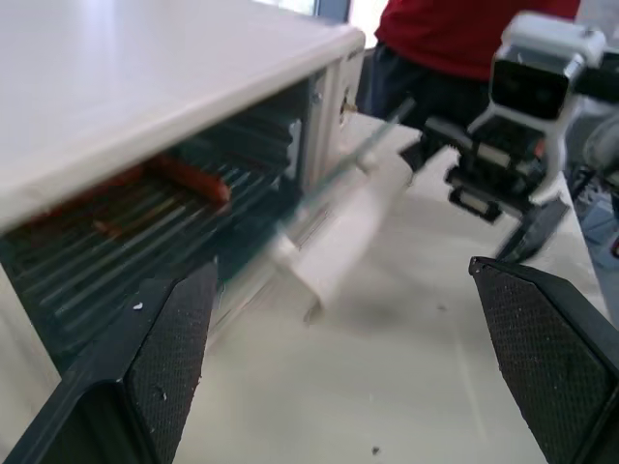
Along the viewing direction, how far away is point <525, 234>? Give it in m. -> Approx. 0.206m
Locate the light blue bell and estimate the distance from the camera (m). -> Not found
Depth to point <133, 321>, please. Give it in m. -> Approx. 0.068m
